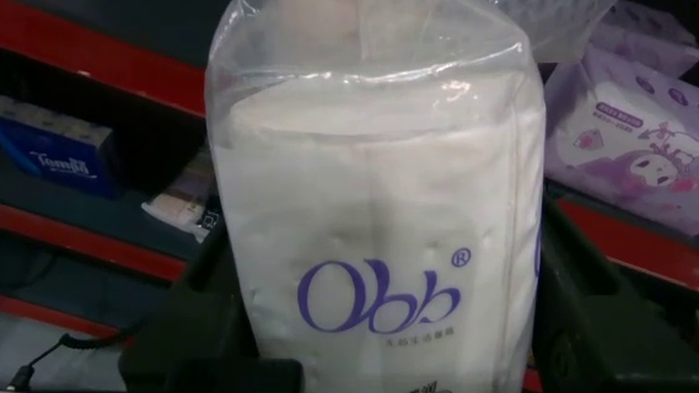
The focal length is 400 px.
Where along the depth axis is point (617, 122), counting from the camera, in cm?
27.3 cm

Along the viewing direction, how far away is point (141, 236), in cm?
65.6 cm

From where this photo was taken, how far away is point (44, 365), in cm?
92.0 cm

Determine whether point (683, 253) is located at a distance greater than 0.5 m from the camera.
no

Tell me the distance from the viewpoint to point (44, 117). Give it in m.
0.572 m

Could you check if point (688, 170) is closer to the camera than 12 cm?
no

